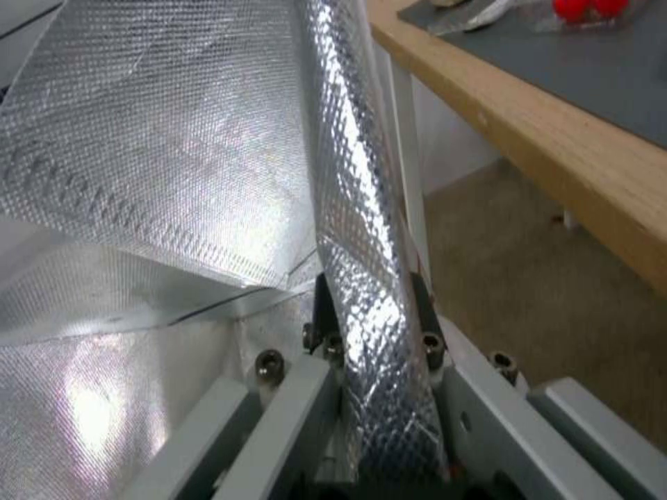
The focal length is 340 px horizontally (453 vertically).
For this image, determine the depth of the spot at <567, 187>. Use a full sentence.
Answer: Along the camera's viewing axis, the spot at <567, 187> is 18 centimetres out.
For this image, determine the depth of the spot at <436, 259>. Use a full sentence.
Answer: Along the camera's viewing axis, the spot at <436, 259> is 125 centimetres out.
For this image, determine the depth of the spot at <648, 417>. Use a full sentence.
Answer: Along the camera's viewing axis, the spot at <648, 417> is 72 centimetres out.
For this image, determine the depth of the spot at <607, 222>. Use a full sentence.
Answer: Along the camera's viewing axis, the spot at <607, 222> is 15 centimetres out.
For this image, determine the depth of the spot at <472, 278>. Use a full sentence.
Answer: Along the camera's viewing axis, the spot at <472, 278> is 113 centimetres out.
For this image, determine the depth of the spot at <562, 195>. Use a full sentence.
Answer: Along the camera's viewing axis, the spot at <562, 195> is 18 centimetres out.
